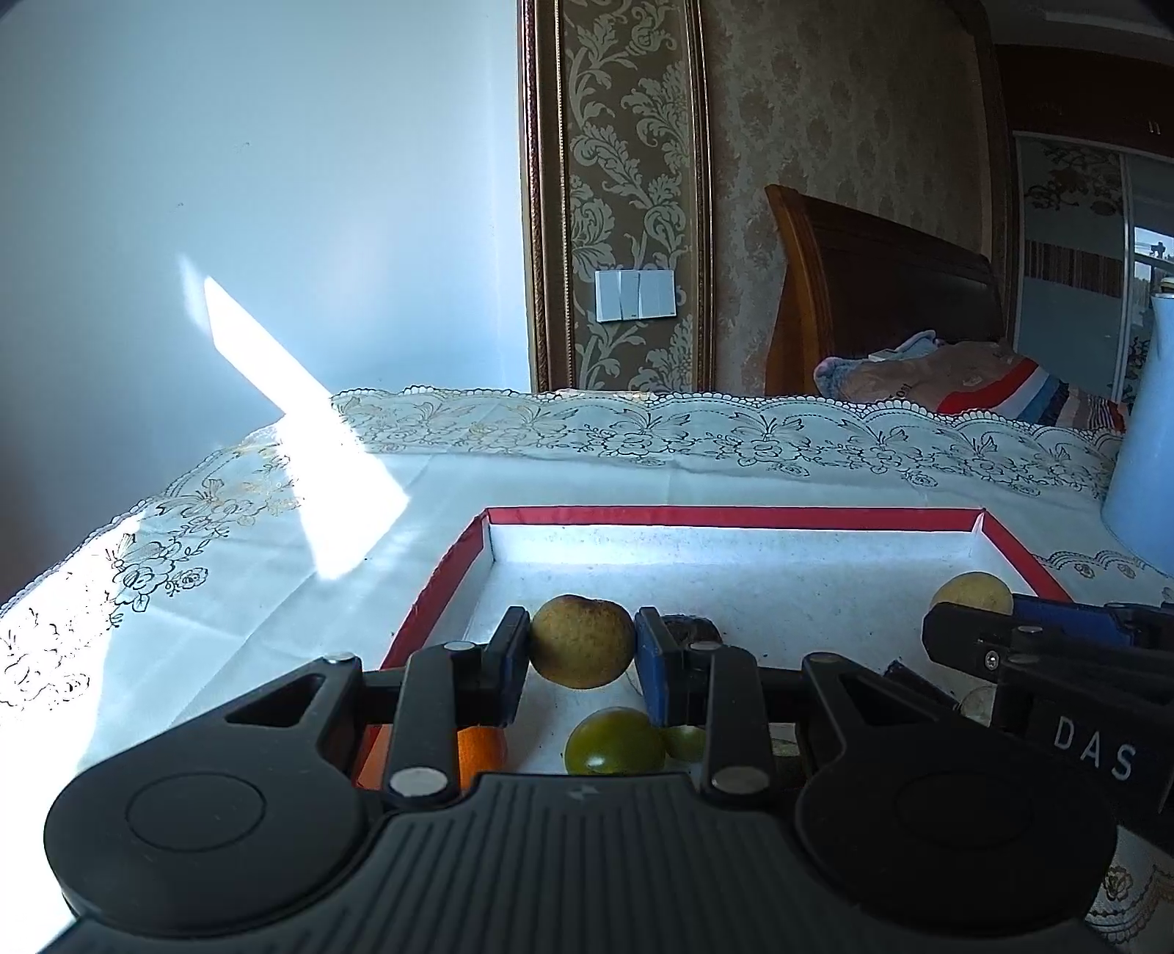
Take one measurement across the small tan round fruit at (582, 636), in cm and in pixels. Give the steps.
Actual size ≈ 2.5 cm
Endpoints: (573, 687), (589, 598)
Size in pixels = √((589 - 573)² + (687 - 598)²) = 90 px
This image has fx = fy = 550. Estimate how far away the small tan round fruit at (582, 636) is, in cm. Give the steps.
Distance from the camera = focal length · actual size / size in pixels = 550 · 2.5 / 90 = 15.3 cm
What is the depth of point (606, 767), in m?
0.160
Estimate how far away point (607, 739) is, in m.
0.165
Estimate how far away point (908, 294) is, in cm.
136.8
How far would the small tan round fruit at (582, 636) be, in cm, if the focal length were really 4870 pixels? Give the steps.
Distance from the camera = focal length · actual size / size in pixels = 4870 · 2.5 / 90 = 135.3 cm
